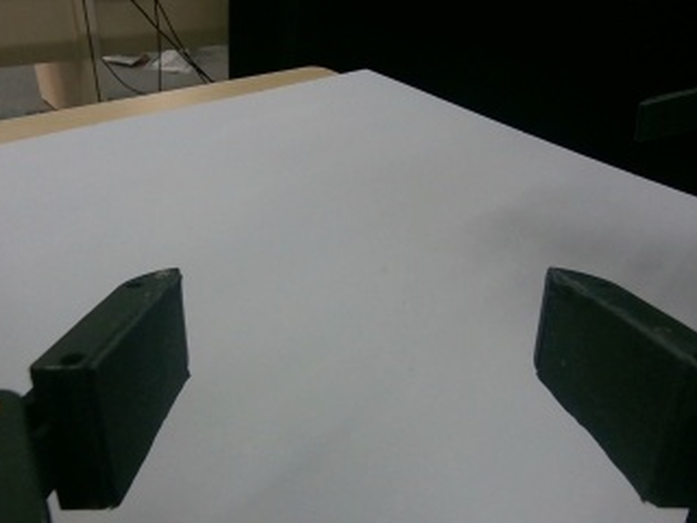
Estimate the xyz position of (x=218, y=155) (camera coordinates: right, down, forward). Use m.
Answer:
(-0.117, -0.095, 0.420)

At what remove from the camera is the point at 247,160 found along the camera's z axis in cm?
42.1

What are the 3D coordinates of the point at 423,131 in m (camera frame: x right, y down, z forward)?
(0.084, -0.146, 0.536)

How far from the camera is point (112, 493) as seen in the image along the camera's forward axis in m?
0.067

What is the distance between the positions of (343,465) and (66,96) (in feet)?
6.581

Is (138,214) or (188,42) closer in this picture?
(138,214)

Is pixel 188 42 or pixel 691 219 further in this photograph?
pixel 188 42

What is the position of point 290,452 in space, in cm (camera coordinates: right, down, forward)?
(-2.6, 8.6, 21.3)

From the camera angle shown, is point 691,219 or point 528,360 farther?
point 691,219

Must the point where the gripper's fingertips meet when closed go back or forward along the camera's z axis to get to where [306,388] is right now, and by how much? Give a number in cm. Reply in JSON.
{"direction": "forward", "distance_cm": 12.7}

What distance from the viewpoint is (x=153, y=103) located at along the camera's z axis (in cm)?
54.6

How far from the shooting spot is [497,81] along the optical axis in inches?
41.10

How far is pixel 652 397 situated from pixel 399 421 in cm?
17.3

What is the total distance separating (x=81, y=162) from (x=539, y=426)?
1.245ft

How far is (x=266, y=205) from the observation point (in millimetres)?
366

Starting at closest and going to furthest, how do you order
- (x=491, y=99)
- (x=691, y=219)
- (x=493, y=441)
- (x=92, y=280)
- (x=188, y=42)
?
(x=493, y=441)
(x=92, y=280)
(x=691, y=219)
(x=491, y=99)
(x=188, y=42)

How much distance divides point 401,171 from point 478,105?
0.743m

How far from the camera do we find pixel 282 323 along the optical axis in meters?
0.272

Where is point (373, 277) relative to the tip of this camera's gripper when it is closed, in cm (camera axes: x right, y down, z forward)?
(1.3, 0.3, 20.6)

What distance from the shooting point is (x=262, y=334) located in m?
0.264

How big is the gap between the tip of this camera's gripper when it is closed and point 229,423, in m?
0.138

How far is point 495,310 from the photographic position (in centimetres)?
31.3

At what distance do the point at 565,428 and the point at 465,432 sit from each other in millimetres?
56

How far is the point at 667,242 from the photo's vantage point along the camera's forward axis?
0.415 metres

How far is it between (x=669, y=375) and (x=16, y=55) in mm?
1814

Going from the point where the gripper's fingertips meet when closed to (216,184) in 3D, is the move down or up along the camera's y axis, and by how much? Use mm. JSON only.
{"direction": "up", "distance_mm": 71}

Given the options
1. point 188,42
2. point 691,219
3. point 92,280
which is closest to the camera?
point 92,280
